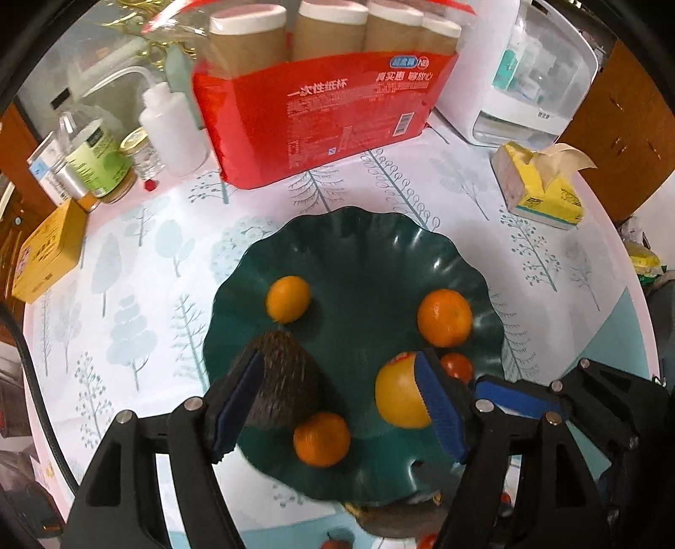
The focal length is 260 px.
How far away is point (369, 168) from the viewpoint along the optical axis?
282mm

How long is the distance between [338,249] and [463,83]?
0.987 feet

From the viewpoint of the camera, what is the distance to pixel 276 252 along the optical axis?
0.695 ft

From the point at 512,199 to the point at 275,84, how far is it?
295mm

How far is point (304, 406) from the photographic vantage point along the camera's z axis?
0.14 metres

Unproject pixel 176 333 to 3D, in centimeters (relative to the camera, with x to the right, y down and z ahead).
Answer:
(-14.6, 4.3, 20.2)

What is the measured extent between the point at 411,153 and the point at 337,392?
29.5cm

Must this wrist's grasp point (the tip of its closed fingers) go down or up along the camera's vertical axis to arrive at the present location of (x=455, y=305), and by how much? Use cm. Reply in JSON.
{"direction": "up", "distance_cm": 2.0}

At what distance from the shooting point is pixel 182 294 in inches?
8.49

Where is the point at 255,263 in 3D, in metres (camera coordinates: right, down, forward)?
(-0.066, -0.019, 0.205)

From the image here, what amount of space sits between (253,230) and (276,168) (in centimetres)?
6.9

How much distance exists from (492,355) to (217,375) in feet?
0.73

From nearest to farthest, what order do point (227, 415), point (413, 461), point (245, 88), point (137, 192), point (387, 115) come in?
point (227, 415) → point (245, 88) → point (413, 461) → point (387, 115) → point (137, 192)

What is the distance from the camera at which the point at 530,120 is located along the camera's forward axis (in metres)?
0.24

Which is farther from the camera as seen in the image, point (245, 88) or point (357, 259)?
point (357, 259)

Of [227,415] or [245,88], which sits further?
[245,88]

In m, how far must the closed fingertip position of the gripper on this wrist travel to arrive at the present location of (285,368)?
0.04

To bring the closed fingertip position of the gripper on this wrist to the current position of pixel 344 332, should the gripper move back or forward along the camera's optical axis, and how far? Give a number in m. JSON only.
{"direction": "forward", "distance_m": 0.074}

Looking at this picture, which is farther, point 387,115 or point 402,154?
point 402,154

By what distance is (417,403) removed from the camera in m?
0.14

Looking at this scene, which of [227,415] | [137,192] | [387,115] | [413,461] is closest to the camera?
[227,415]

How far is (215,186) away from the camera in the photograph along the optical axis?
266 mm

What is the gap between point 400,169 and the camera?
0.934ft

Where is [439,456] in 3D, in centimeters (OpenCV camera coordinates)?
(8.0, 13.2, 15.8)

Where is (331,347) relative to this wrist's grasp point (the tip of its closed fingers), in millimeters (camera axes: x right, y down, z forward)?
(-3, 13, 69)

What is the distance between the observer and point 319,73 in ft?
0.50

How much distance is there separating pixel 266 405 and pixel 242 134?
0.678 ft
